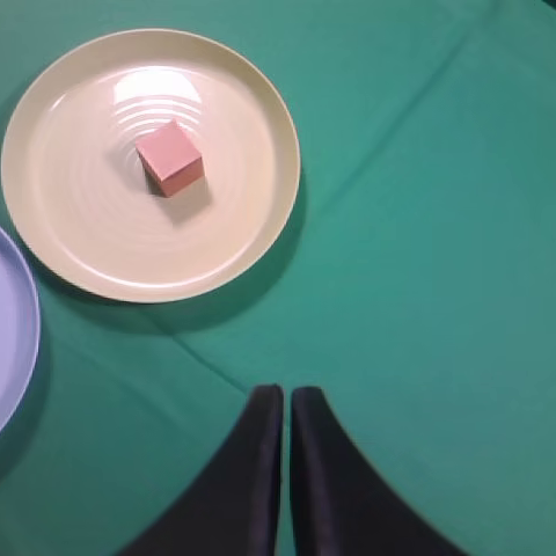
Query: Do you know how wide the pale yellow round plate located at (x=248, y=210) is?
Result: That'd be about 18.9 cm.
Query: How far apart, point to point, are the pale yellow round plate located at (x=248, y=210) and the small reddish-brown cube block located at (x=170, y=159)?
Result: About 6.0 cm.
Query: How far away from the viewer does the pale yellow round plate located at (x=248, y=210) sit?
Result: It's roughly 37.8 cm from the lens.
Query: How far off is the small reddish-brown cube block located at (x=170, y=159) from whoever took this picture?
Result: Close to 35.3 cm.
